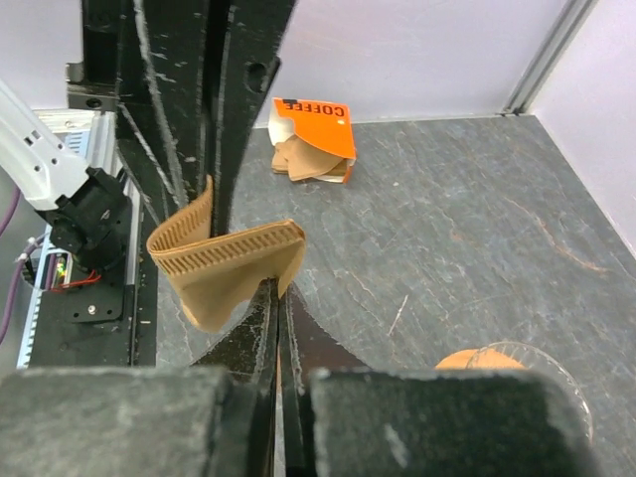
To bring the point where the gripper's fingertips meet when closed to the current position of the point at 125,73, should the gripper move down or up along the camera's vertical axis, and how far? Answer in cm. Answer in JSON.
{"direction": "up", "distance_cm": 7.6}

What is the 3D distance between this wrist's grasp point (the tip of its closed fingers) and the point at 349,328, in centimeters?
42.3

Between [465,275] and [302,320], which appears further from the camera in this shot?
[465,275]

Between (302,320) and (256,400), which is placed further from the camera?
(302,320)

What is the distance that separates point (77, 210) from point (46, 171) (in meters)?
0.050

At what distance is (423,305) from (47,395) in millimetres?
586

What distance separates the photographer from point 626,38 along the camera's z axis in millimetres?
676

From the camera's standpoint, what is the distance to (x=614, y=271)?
663 millimetres

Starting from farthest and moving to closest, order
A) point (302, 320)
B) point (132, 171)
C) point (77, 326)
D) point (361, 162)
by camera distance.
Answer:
point (361, 162)
point (77, 326)
point (132, 171)
point (302, 320)

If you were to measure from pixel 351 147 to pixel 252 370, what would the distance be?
2.033 feet

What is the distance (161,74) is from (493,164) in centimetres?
73.4

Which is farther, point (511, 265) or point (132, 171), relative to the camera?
point (511, 265)

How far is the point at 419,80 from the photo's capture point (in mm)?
813

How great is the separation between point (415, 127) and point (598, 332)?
431 millimetres

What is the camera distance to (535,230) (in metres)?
0.691

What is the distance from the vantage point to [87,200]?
1.480ft

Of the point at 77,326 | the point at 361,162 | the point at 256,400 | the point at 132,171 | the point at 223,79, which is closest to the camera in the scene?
the point at 256,400

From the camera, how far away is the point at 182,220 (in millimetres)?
132

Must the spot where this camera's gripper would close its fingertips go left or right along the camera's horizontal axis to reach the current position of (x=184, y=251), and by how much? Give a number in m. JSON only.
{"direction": "left", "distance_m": 0.023}

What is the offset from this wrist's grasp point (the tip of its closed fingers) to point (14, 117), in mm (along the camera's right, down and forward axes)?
(-274, -133, 233)

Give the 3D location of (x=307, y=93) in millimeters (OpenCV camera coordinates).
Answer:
(-20, -267, 790)

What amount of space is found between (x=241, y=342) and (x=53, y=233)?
46.2 centimetres

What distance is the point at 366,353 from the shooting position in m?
0.541

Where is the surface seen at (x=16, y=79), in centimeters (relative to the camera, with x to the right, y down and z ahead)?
(-49.0, -26.0, 65.4)

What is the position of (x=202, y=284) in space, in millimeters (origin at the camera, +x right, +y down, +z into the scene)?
(-34, 14, 125)

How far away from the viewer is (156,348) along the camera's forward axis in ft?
1.672

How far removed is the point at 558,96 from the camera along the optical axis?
31.86 inches
